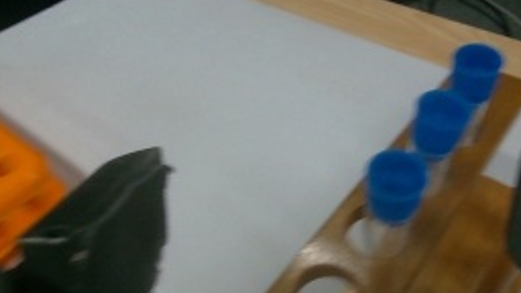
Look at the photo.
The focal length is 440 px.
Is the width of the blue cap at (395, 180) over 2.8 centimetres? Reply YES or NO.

NO

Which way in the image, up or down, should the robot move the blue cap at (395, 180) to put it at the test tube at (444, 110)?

up

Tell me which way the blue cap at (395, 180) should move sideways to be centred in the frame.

left

